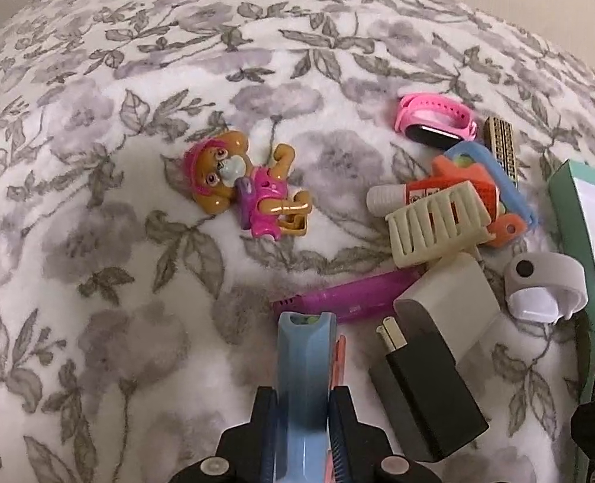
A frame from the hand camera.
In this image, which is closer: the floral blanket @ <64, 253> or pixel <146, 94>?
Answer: The floral blanket @ <64, 253>
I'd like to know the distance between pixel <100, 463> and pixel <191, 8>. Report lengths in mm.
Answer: 434 millimeters
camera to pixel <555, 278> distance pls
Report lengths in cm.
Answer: 15.1 centimeters
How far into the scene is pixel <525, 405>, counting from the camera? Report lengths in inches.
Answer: 6.3 inches
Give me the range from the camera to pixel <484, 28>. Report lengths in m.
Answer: 0.349 meters
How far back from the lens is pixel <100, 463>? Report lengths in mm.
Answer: 139 millimeters
